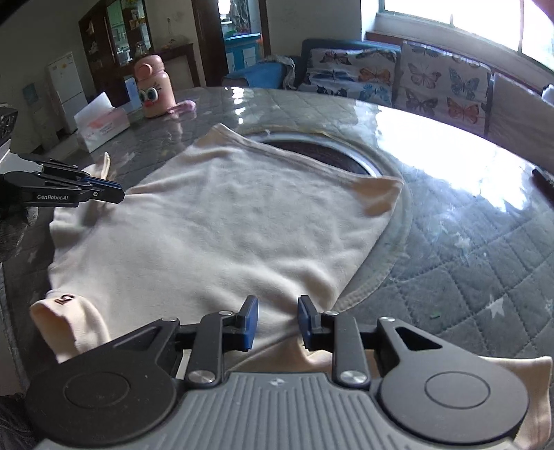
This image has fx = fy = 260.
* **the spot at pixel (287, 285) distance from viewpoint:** 18.9 centimeters.
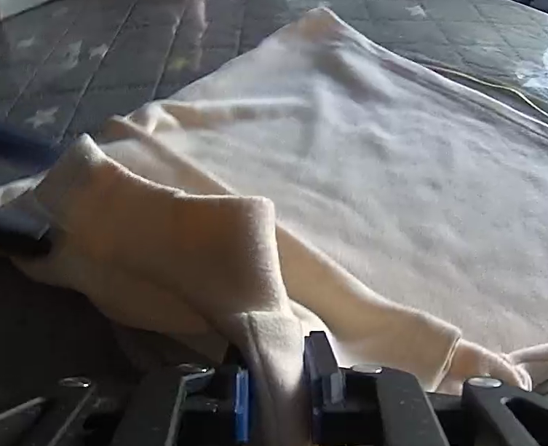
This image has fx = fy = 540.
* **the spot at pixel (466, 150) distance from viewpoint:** 30.7 centimeters.
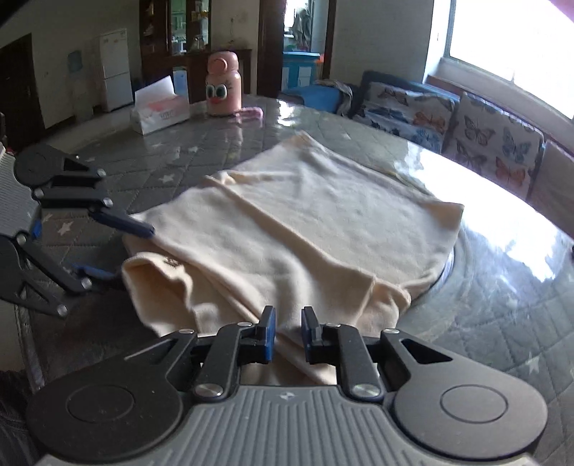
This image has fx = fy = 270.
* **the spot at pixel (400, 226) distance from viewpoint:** 28.4 centimeters.
